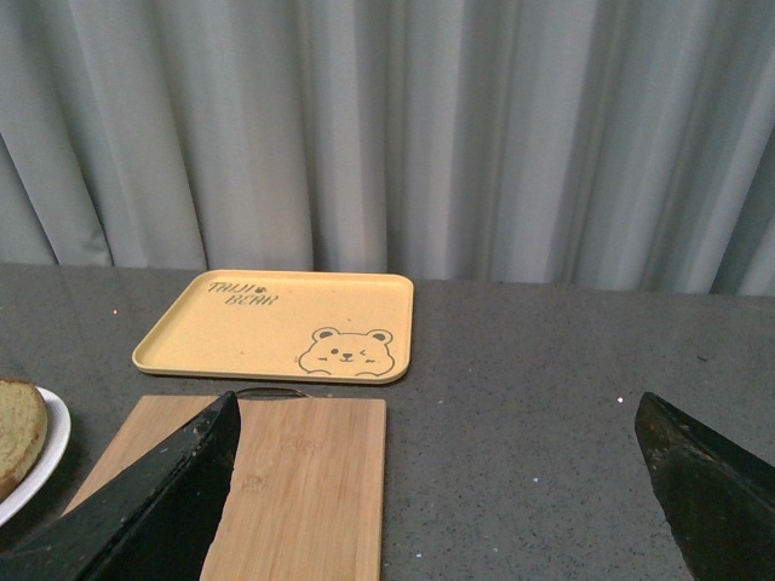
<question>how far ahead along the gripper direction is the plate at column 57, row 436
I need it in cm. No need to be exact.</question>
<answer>21 centimeters.</answer>
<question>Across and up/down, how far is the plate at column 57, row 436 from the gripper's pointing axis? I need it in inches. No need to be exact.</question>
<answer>Left 11 inches, down 9 inches.</answer>
